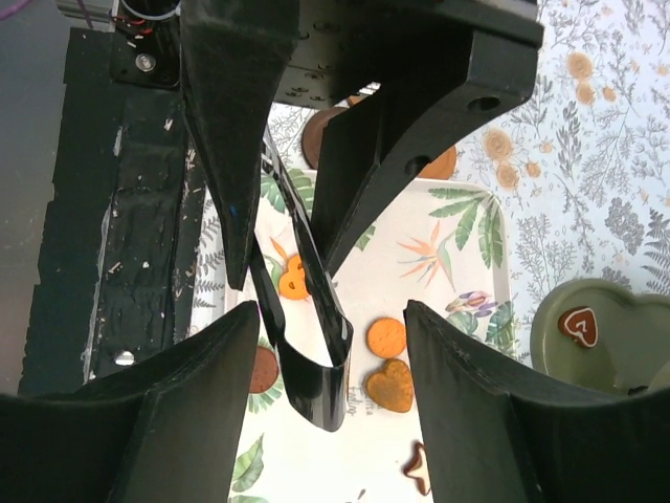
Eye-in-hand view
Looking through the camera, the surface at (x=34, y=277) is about 38.0cm away.
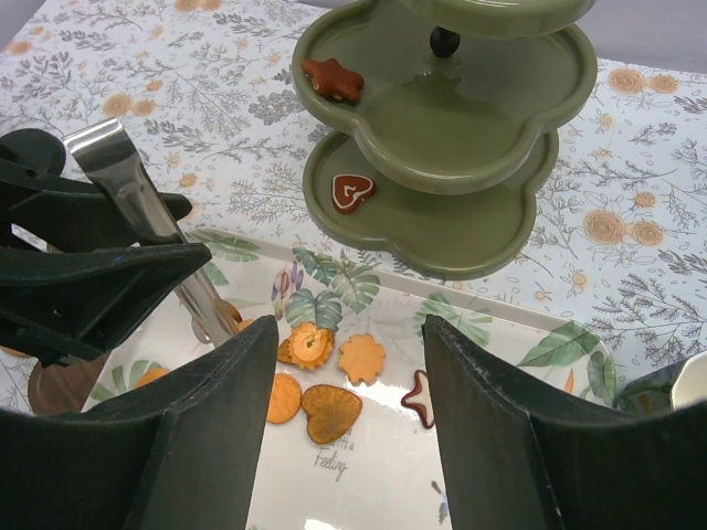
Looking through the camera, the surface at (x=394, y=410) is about 38.0cm away.
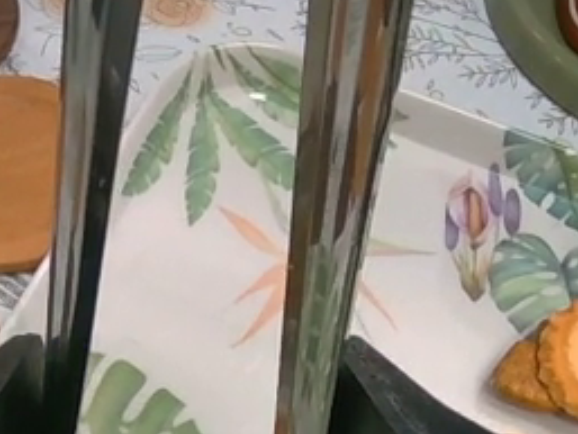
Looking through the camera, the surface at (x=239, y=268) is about 32.3cm away.
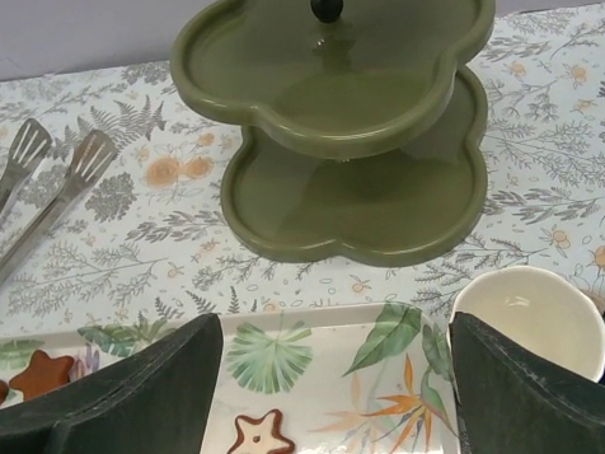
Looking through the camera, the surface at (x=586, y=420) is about 6.6cm away.
